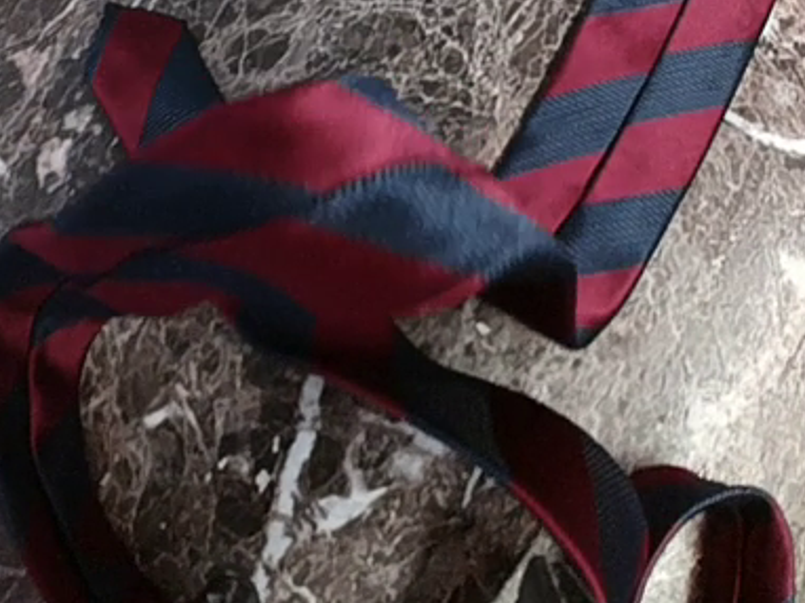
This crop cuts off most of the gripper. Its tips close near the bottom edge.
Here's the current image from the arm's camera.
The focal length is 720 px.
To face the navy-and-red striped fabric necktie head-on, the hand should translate 1.3cm left and 4.5cm up.
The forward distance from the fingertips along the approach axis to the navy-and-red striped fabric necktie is 3.4cm.
